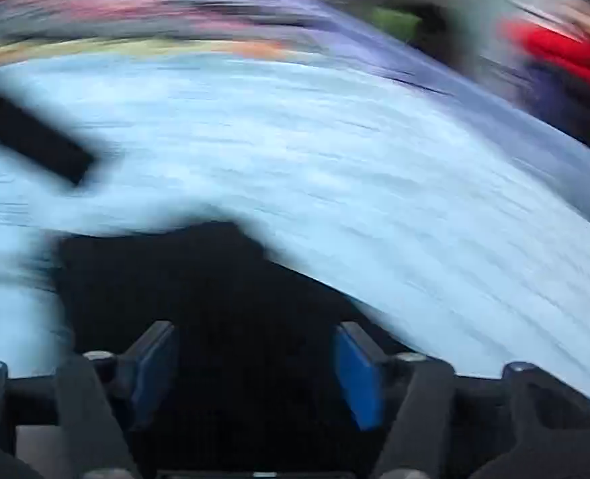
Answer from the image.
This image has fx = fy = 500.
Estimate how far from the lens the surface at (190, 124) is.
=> Roughly 50.1 cm
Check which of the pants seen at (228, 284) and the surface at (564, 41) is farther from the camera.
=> The surface at (564, 41)
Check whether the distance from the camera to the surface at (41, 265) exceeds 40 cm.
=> No
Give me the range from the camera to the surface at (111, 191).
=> Roughly 35.8 cm
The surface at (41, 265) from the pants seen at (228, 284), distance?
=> Roughly 11.3 cm
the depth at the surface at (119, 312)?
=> Roughly 24.3 cm
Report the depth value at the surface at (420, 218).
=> Roughly 48.1 cm
